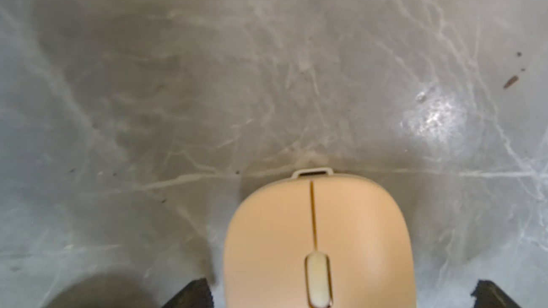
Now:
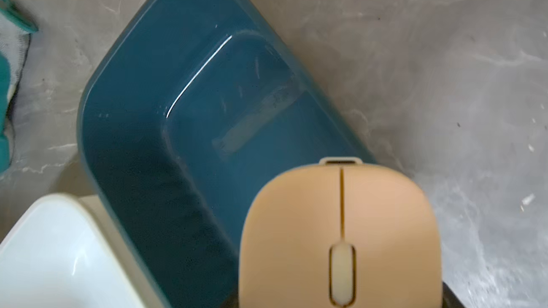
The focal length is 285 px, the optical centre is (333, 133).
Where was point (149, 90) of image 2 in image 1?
out of view
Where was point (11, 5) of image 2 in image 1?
out of view
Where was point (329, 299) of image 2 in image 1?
moved
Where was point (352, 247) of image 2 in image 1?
moved
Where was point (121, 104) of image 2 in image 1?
out of view
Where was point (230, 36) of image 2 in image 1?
out of view
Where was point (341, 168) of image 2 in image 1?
moved
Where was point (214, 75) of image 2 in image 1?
out of view
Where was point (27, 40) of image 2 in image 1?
out of view
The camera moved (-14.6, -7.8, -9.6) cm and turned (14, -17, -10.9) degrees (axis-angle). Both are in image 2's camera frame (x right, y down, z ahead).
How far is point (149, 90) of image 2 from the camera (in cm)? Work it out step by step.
In image 1: out of view, so can't triangulate
Estimated depth ≈ 22.9 cm
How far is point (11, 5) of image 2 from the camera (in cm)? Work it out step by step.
In image 1: out of view, so can't triangulate
Estimated depth ≈ 30.7 cm
